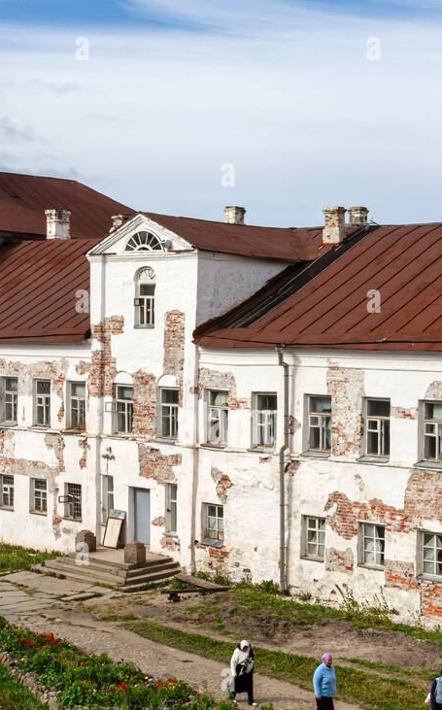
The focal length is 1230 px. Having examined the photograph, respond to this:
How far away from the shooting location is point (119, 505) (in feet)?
102

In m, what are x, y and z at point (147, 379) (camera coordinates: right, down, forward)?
(-1.82, 0.60, 30.36)

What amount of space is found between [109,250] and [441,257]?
8456 mm

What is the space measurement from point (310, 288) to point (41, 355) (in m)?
8.10

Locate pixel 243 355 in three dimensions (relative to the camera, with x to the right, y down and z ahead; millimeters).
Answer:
(511, 28, 28127)

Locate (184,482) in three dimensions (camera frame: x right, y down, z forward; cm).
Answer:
(-89, 306, 2936)

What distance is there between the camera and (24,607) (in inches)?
1047

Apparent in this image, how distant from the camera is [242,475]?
2802cm

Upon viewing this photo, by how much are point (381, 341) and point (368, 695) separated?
8.12 metres

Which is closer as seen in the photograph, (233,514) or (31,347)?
(233,514)

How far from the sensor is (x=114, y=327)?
31200 mm

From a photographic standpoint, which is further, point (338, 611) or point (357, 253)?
point (357, 253)

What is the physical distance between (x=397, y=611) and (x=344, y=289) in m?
7.79

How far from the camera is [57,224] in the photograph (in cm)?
3918

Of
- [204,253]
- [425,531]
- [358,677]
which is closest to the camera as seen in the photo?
[358,677]

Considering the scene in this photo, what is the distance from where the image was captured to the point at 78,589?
2828 cm

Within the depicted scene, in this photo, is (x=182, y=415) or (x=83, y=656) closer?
(x=83, y=656)

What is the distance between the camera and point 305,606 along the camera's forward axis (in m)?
25.9

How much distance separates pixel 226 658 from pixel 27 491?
497 inches

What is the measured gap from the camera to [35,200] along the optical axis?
4326 cm

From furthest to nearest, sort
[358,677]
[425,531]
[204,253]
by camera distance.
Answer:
1. [204,253]
2. [425,531]
3. [358,677]

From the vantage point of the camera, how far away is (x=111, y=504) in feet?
103

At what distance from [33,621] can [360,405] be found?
8.22 metres
